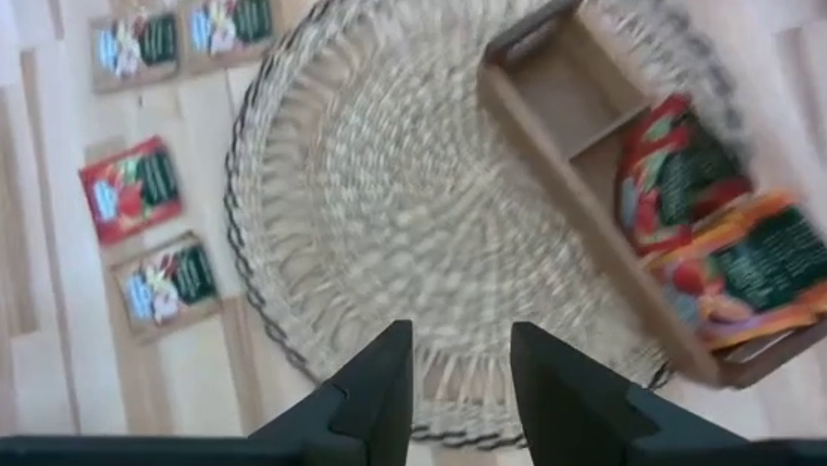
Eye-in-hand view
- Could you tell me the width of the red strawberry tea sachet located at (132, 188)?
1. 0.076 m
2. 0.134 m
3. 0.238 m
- 1. 0.076 m
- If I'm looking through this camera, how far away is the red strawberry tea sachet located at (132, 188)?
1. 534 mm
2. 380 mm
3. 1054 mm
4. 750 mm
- 2. 380 mm
